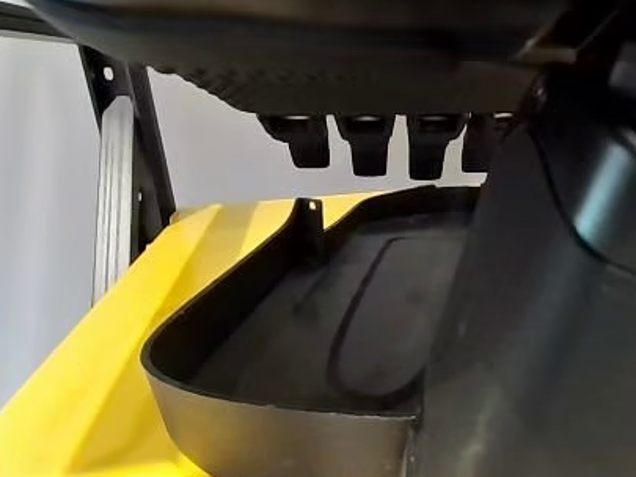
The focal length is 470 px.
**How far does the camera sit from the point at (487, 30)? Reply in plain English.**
It's roughly 57 millimeters from the lens.

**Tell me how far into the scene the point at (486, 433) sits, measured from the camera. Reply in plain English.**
Estimated at 66 millimeters.

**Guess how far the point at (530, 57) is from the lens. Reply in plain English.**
Looks like 61 millimeters.

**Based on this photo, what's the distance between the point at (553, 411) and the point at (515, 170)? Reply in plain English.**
Close to 31 millimeters.

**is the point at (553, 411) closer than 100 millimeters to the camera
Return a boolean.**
true

